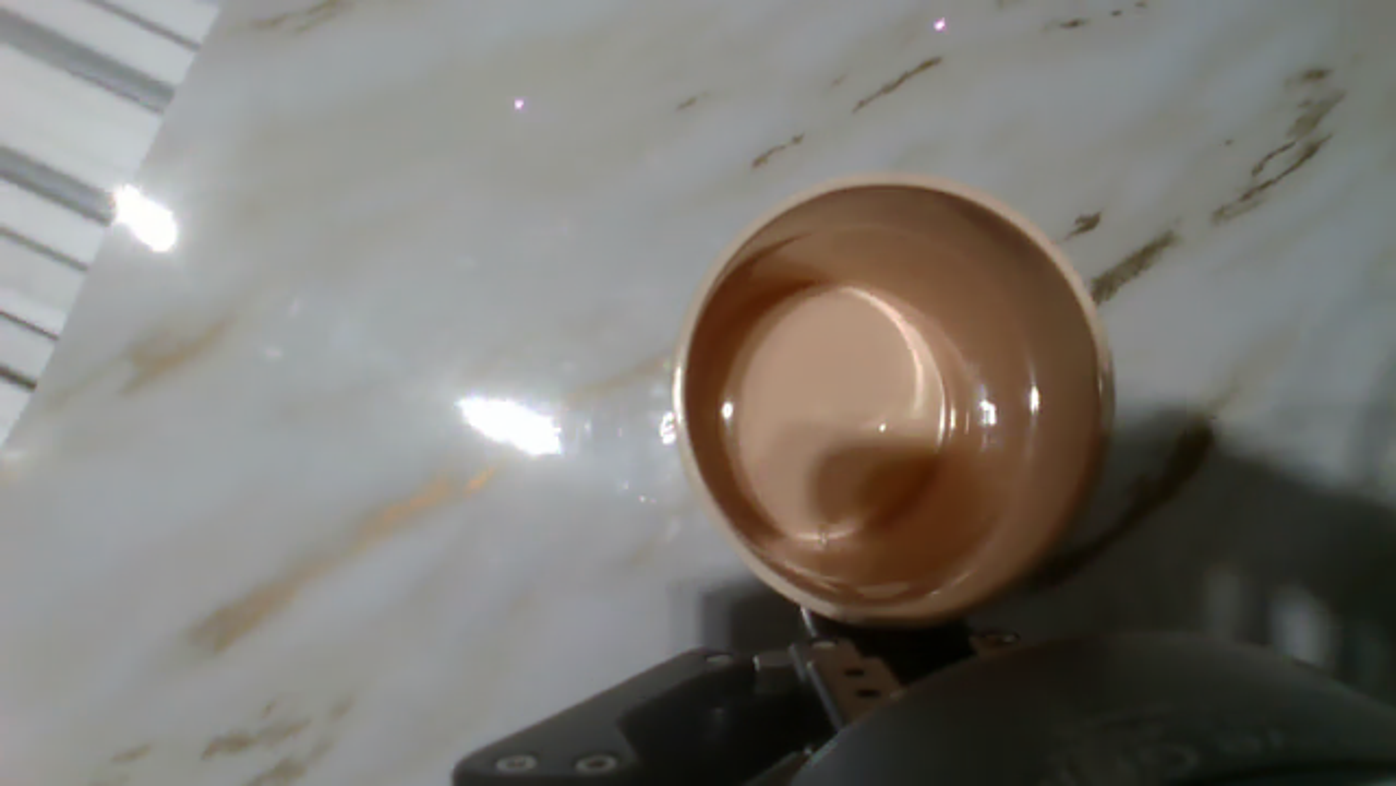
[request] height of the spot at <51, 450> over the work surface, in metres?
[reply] It's 0.000 m up.
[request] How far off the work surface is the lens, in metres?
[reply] It's 0.357 m up.
